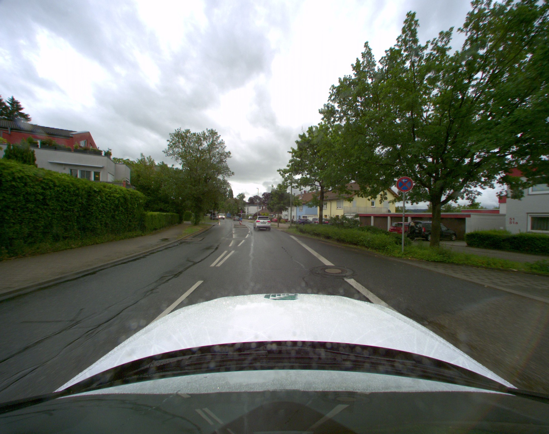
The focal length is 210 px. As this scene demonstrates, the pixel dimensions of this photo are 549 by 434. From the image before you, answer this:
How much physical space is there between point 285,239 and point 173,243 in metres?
6.92

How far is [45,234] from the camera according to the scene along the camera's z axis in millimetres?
8054

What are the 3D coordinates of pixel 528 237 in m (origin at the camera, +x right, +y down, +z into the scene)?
(14.06, 1.17, 11.53)

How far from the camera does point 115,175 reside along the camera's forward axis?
24475 millimetres

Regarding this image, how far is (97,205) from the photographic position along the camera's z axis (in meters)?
10.3

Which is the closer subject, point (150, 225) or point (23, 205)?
point (23, 205)

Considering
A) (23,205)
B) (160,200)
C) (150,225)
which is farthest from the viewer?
(160,200)

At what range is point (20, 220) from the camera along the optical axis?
7.04 m

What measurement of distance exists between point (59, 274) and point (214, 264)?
3861mm

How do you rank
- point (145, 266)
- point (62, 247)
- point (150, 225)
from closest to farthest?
1. point (145, 266)
2. point (62, 247)
3. point (150, 225)

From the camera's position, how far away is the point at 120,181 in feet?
81.0

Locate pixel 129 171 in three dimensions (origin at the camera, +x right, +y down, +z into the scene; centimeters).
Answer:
(-1970, -570, 2710)

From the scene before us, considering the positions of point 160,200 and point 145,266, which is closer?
point 145,266

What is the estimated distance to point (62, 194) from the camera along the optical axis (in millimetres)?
8207

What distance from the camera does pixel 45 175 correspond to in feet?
25.0

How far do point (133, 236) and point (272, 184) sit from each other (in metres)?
20.3

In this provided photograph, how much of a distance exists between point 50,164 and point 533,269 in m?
33.5

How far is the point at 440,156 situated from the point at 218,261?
9.93 meters

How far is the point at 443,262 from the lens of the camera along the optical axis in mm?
7166

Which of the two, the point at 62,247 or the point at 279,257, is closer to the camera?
the point at 279,257

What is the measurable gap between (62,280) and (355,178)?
532 inches

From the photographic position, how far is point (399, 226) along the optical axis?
19880mm

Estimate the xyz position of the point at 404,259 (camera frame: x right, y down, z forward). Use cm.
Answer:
(444, 151, 724)
